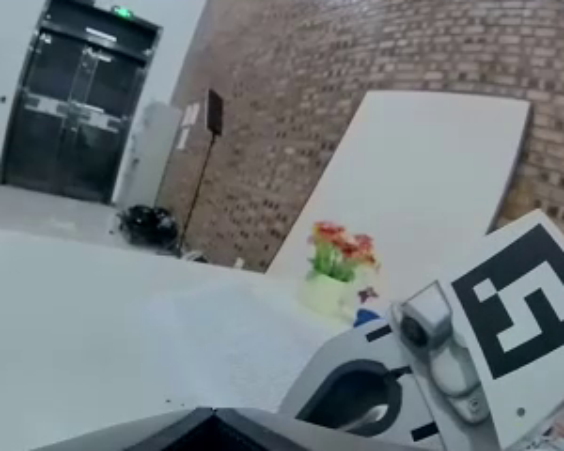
(1) what depth is pixel (x=145, y=130) at
Use metres. A rough figure will do. Leave out the unit.
Solution: 3.8
(2) farther from camera: pixel (x=226, y=126) than pixel (x=181, y=55)? Return a boolean.
Solution: false
(3) What's nearer the camera in this picture, pixel (x=433, y=262) or pixel (x=243, y=61)?
Solution: pixel (x=433, y=262)
(4) Who's farther from the camera here, pixel (x=62, y=421) or pixel (x=126, y=62)?
Solution: pixel (x=126, y=62)
